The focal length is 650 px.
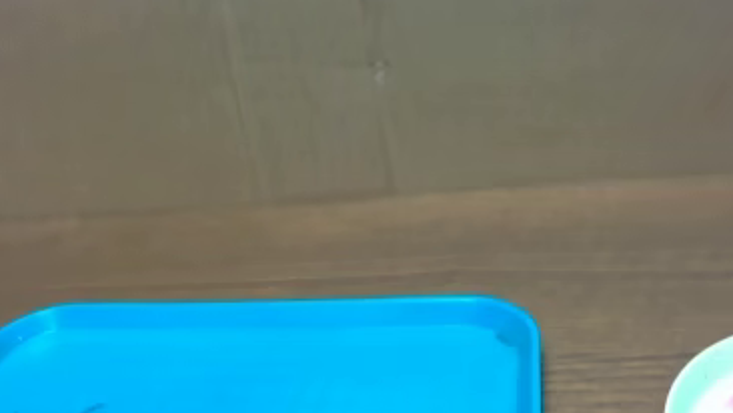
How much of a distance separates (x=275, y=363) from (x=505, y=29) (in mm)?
353

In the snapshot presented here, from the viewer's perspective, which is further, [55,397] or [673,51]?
[673,51]

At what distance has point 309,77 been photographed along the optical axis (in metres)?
0.641

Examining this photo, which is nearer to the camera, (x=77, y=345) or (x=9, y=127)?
(x=77, y=345)

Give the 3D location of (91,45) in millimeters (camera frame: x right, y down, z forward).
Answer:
(-291, -170, 686)

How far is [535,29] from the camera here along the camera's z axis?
57.3 cm

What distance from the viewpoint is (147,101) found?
698 millimetres

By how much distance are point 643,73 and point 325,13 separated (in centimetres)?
28.9

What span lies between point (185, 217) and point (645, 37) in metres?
0.483

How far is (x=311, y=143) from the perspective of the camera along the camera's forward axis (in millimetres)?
670

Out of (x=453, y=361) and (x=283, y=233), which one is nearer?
(x=453, y=361)

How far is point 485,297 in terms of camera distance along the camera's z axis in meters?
0.433

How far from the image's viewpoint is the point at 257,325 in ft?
1.550

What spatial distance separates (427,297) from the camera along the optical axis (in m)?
0.445

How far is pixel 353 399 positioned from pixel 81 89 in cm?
51.1

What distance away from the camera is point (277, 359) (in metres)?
0.430

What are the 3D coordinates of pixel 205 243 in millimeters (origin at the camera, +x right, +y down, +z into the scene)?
(-157, 36, 632)

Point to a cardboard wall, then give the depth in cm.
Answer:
(365, 27), 60.9 cm
